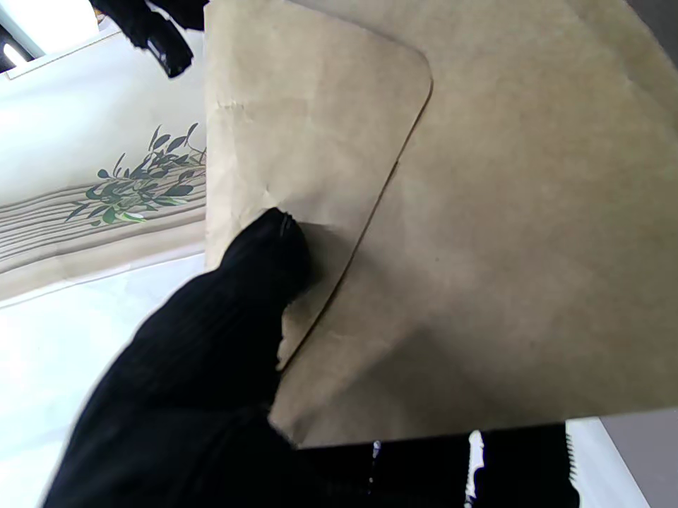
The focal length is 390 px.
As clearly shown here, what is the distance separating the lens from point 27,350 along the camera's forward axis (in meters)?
0.54

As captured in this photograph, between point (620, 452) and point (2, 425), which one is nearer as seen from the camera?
point (620, 452)

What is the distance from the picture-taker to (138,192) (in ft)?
2.48

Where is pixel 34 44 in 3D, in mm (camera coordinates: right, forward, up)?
(-2530, 3098, 1738)

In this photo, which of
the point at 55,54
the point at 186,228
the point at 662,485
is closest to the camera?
the point at 662,485

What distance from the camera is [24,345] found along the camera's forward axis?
0.55 m

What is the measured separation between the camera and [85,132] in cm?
89.4

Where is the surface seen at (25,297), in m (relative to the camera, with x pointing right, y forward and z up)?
(-0.510, 0.603, -0.071)

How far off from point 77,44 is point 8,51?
10.260 feet

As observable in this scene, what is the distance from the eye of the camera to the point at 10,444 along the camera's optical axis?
463 millimetres

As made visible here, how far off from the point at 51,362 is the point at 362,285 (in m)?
0.60

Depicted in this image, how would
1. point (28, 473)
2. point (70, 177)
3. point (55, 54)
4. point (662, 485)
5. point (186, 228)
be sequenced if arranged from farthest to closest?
point (55, 54) > point (70, 177) > point (186, 228) > point (28, 473) > point (662, 485)

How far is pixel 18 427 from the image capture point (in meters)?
0.47

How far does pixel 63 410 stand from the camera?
1.577ft

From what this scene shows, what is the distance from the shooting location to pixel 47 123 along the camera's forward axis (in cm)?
93.0

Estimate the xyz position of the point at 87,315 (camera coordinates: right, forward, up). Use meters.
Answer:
(-0.383, 0.568, -0.093)

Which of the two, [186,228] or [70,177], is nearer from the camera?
[186,228]

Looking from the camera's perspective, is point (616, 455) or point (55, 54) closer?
point (616, 455)

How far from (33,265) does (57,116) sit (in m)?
0.49

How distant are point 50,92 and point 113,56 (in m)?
0.19

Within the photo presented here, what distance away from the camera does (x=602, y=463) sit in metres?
0.40

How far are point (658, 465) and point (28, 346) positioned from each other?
770 millimetres

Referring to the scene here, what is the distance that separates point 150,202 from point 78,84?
1.694 ft
